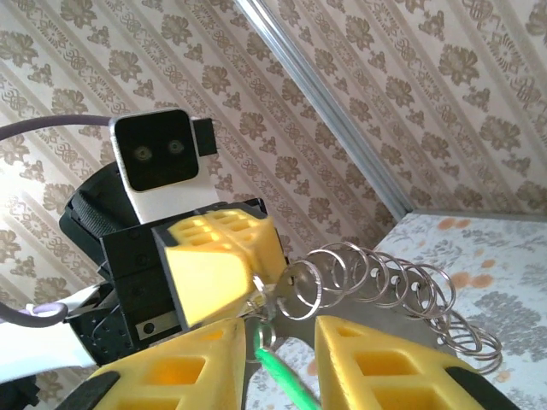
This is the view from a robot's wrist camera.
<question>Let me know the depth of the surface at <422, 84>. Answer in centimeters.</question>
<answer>59.4 centimeters</answer>
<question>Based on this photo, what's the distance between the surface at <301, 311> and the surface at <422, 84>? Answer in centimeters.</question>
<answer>58.1 centimeters</answer>
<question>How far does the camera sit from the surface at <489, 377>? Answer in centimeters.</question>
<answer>41.2 centimeters</answer>
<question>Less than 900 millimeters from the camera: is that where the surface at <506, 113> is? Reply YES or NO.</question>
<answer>YES</answer>
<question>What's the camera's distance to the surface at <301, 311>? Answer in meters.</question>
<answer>0.139 meters</answer>
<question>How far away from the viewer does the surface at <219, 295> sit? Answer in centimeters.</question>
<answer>13.0 centimeters</answer>
